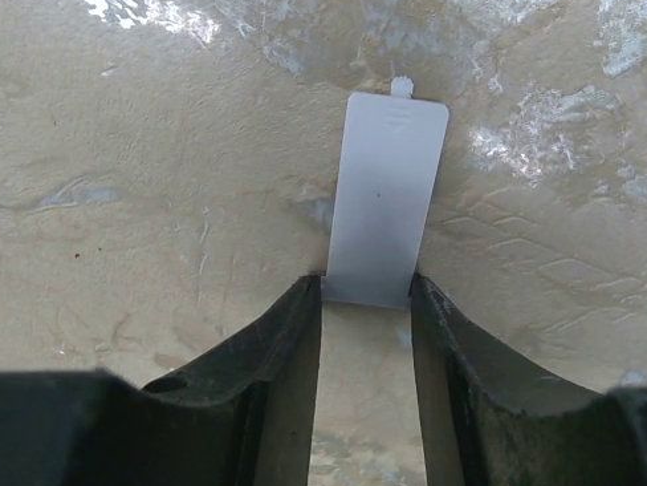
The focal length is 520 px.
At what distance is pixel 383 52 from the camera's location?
0.379 ft

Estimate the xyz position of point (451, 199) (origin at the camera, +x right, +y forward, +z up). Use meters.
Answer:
(0.033, 0.134, 0.011)

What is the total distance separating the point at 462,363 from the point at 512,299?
74 millimetres

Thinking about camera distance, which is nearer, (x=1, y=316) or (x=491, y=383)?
(x=491, y=383)

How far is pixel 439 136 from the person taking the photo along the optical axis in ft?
0.403

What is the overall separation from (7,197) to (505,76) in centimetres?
13.3

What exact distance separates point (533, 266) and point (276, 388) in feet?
0.310

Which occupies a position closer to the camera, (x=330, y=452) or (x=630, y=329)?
(x=630, y=329)

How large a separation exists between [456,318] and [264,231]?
0.061 m

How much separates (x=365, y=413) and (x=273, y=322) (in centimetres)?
8.9

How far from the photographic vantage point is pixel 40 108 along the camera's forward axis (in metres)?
0.131

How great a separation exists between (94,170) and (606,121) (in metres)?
0.129

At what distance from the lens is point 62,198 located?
14.5 centimetres

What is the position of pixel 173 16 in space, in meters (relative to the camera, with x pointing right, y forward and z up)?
(-0.033, 0.116, 0.050)

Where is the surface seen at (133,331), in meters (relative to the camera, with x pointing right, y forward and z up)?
(-0.059, 0.169, -0.027)

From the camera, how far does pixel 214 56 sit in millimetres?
120

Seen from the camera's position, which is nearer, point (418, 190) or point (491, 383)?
point (491, 383)

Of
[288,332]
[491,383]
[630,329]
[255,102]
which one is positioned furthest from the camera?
[630,329]

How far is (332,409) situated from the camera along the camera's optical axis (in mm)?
181

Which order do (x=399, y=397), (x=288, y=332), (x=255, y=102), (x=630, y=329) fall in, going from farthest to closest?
(x=399, y=397) → (x=630, y=329) → (x=255, y=102) → (x=288, y=332)

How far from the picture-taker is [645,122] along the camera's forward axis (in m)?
0.117

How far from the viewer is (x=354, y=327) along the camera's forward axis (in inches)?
6.31

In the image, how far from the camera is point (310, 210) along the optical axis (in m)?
0.140
